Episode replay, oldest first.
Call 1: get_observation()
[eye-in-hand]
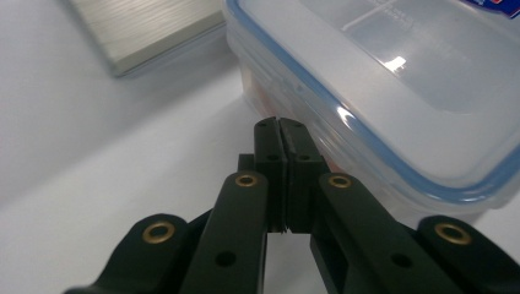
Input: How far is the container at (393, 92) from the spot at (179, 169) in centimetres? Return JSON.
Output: {"estimate_cm": 14.1}
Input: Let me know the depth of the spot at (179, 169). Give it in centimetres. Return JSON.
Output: {"estimate_cm": 14.8}
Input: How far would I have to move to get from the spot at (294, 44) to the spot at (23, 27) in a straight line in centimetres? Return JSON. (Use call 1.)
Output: {"estimate_cm": 20.2}
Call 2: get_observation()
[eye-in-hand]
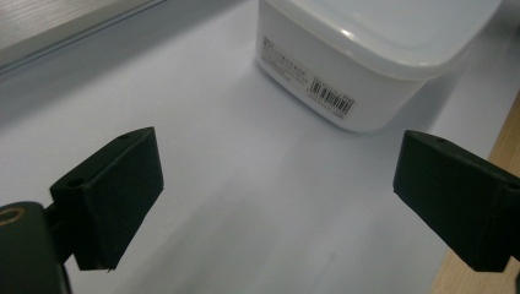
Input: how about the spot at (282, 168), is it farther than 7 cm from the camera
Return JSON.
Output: {"estimate": true}
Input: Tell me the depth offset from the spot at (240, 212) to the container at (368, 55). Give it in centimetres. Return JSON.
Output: {"estimate_cm": -2.1}
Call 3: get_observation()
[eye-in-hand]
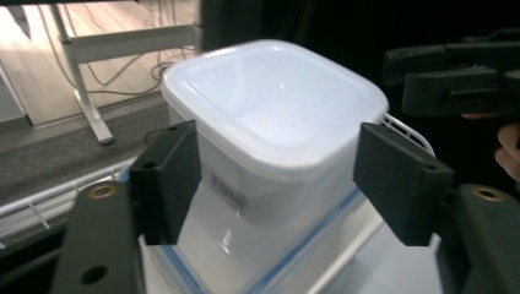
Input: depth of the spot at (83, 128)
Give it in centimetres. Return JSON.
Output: {"estimate_cm": 140.0}
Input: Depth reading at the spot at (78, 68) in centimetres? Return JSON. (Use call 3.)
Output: {"estimate_cm": 135.9}
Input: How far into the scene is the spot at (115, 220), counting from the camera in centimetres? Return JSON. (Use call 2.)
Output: {"estimate_cm": 7.2}
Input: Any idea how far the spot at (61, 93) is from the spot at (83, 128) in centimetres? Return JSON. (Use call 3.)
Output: {"estimate_cm": 35.1}
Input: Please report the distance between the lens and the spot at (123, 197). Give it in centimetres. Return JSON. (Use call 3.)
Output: {"estimate_cm": 7.1}
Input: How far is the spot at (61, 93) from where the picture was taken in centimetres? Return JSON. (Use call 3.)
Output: {"estimate_cm": 155.3}
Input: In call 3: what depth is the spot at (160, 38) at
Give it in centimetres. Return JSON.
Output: {"estimate_cm": 161.4}
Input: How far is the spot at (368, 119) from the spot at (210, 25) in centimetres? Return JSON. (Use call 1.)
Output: {"estimate_cm": 12.5}
